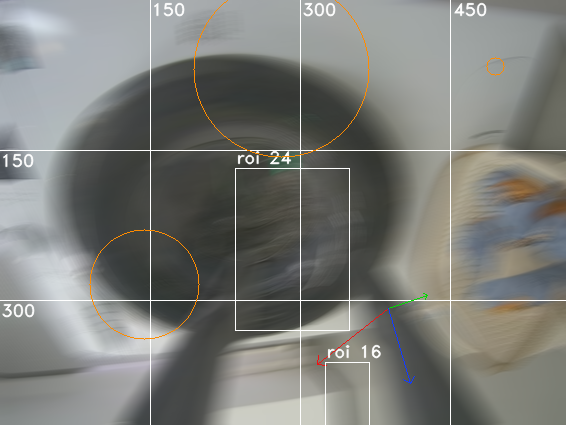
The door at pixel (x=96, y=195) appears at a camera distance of 0.373m.
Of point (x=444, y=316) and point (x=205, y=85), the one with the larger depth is point (x=444, y=316).
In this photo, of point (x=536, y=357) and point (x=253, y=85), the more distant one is point (x=536, y=357).
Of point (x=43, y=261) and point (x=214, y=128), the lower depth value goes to point (x=214, y=128).
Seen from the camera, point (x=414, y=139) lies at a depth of 0.411m.
